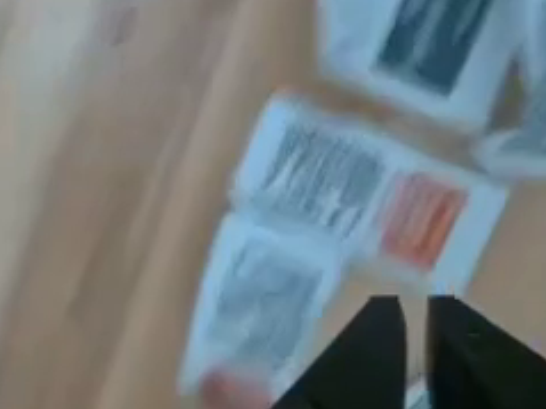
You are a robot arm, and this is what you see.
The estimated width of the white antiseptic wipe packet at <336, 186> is 1 inch.
